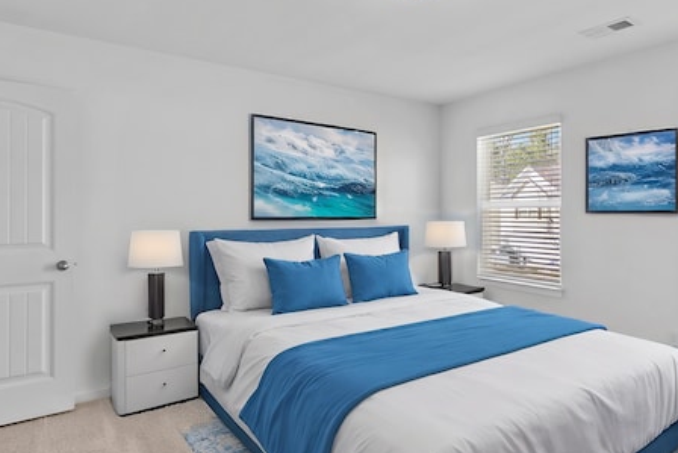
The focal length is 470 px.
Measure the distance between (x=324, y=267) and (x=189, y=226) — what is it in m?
1.12

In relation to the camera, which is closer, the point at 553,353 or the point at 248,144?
the point at 553,353

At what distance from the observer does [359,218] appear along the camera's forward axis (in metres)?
4.61

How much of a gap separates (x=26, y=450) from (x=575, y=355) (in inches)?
116

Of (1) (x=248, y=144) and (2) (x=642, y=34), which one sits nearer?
(2) (x=642, y=34)

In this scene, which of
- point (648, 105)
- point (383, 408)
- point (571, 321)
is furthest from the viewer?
point (648, 105)

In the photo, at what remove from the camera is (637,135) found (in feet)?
11.3

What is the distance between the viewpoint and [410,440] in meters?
1.57

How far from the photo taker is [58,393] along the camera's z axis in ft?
10.3

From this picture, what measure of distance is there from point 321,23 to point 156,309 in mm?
2231

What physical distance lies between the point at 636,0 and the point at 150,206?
11.2 feet

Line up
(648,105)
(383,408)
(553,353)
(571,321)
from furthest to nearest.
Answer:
(648,105) > (571,321) > (553,353) > (383,408)

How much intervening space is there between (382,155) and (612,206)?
2.14m

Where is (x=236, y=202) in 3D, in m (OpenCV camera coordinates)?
(-0.84, -0.20, 3.93)

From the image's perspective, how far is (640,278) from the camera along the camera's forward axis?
3.50m

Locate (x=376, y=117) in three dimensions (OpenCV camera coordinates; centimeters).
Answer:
(38, -110, 474)

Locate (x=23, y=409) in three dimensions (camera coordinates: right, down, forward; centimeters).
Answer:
(-194, 113, 302)

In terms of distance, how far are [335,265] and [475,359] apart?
1516 millimetres

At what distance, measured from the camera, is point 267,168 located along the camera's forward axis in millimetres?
4030

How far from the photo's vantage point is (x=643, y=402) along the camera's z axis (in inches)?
83.6

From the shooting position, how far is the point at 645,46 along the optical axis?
131 inches

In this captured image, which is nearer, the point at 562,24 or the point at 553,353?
the point at 553,353

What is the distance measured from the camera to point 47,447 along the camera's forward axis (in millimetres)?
2706
